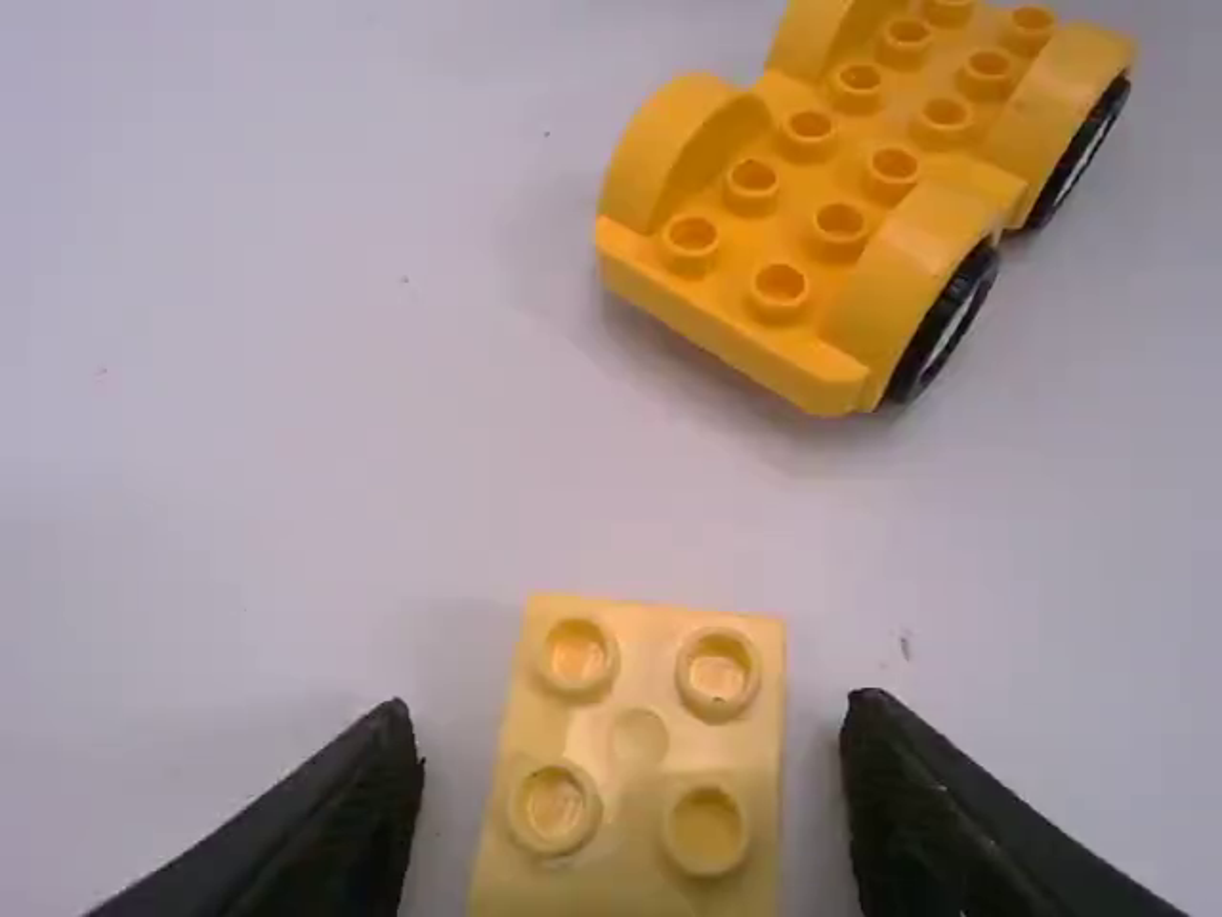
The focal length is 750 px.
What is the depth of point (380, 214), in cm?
15.4
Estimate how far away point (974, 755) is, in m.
0.100
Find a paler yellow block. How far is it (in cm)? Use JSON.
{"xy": [634, 801], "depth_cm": 8.1}
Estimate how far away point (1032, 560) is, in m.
0.112
